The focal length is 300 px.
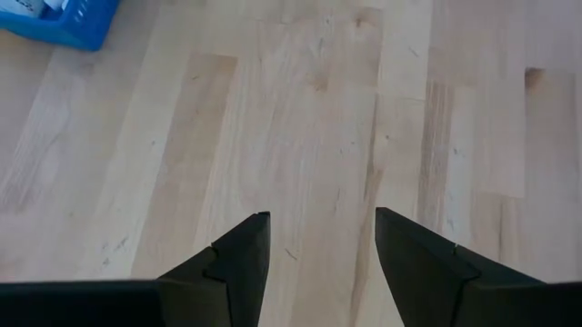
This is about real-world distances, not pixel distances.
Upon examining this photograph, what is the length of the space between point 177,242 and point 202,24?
0.217m

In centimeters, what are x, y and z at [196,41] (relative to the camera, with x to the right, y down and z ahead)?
(-9.8, -12.7, 29.7)

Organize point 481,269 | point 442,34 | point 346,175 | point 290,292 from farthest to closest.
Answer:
point 442,34 → point 346,175 → point 290,292 → point 481,269

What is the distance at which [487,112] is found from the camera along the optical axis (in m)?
0.276

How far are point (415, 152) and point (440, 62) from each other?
0.098 meters

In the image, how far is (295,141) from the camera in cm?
27.1

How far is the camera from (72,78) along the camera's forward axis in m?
0.289

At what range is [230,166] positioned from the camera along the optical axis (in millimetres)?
267

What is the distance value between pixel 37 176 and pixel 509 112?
17.43 inches

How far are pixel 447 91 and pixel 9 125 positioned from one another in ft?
1.379

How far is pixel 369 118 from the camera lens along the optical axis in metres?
0.276

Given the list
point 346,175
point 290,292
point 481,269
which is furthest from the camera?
point 346,175

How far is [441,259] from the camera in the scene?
67 millimetres

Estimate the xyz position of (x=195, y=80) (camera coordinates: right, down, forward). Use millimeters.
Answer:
(-96, -84, 287)

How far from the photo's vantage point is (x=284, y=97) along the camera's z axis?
0.282 metres

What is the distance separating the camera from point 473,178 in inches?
10.29

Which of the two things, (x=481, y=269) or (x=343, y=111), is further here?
(x=343, y=111)

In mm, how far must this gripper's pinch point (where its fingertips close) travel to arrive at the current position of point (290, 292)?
157

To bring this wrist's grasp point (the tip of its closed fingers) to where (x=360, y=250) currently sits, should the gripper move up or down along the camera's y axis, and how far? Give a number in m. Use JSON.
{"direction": "down", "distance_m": 0.052}

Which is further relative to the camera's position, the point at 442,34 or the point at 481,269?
the point at 442,34

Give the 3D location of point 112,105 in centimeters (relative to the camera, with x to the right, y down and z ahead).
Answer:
(-17.5, -5.9, 28.2)

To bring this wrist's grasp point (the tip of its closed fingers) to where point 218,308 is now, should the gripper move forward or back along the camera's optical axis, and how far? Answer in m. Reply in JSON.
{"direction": "back", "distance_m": 0.054}

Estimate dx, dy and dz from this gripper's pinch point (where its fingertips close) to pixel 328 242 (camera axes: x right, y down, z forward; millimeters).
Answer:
(20, 45, 141)

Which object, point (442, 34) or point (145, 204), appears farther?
point (442, 34)

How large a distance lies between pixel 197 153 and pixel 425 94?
0.221 metres

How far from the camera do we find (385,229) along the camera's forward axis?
0.096 m

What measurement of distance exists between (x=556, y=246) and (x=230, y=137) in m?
0.297
